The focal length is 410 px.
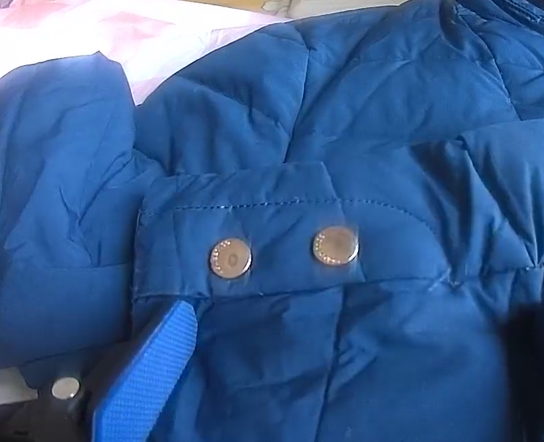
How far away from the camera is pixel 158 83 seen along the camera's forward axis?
24.4 cm

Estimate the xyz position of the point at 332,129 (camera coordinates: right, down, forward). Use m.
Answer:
(0.025, -0.038, 0.169)

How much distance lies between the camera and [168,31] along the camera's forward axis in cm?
29.3

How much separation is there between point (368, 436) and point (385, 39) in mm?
185

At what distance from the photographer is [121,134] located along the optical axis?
0.568 feet

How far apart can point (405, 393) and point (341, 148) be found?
10.1 centimetres

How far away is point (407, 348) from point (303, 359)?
0.03 m

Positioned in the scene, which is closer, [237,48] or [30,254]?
[30,254]

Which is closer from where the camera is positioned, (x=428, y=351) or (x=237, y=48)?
(x=428, y=351)

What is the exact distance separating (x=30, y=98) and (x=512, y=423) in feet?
0.71

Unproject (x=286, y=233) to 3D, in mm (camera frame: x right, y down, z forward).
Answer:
(4, 4, 120)

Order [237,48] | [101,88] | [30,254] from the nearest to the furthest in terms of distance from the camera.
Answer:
[30,254] → [101,88] → [237,48]

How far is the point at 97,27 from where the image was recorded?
0.947 feet

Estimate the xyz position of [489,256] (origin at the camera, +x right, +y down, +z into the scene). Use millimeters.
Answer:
(60, 11, 105)

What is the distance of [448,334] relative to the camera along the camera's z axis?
9.7 cm

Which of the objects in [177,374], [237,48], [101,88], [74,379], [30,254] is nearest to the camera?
[74,379]

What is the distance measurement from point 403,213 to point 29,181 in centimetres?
13.5

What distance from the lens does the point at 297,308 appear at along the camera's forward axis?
0.11 m

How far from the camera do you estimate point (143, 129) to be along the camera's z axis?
199mm

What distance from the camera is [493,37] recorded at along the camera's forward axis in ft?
0.57

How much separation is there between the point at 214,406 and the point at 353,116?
0.414 ft

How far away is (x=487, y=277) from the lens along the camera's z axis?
10.3cm

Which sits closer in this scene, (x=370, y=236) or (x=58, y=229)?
(x=370, y=236)
